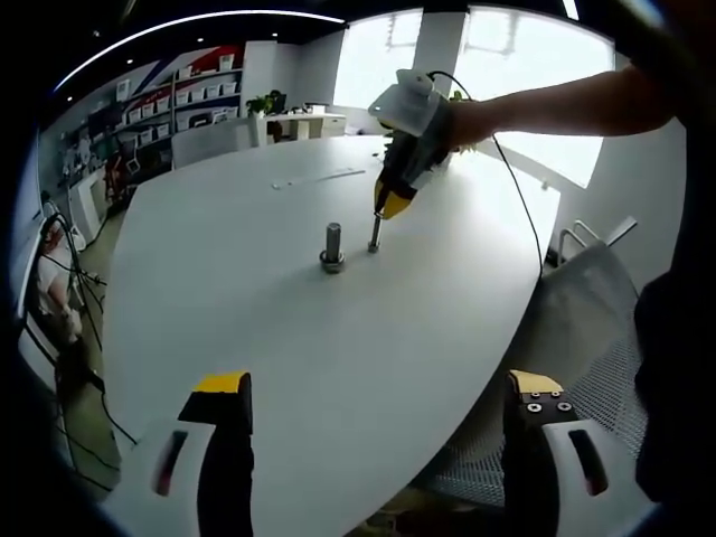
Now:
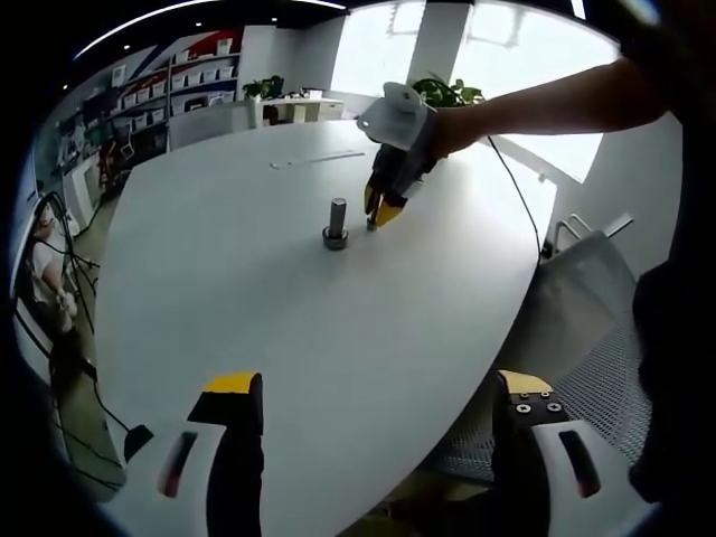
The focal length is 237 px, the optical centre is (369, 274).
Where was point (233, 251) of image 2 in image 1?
[236, 271]
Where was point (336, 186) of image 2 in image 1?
[337, 205]
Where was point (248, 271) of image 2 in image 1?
[251, 291]
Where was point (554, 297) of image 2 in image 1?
[560, 305]
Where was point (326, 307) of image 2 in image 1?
[326, 326]
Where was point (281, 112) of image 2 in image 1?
[285, 128]
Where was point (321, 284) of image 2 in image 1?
[322, 304]
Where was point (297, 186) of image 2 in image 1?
[299, 205]
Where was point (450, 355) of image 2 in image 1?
[449, 371]
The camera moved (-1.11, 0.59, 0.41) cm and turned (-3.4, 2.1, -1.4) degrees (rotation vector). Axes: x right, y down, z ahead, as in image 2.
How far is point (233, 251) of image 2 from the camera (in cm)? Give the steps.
Same point in image 1: (236, 271)
Lens distortion: too large to triangulate
Depth: about 28.1 cm
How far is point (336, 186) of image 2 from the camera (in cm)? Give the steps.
Same point in image 1: (337, 205)
Lens distortion: small
Corrected for the turn = (337, 205) rotated by (3.4, -2.1, 1.4) degrees = (329, 188)
Shift in x = 329 - 336 = -7 px, too small to triangulate
Depth: about 46.4 cm
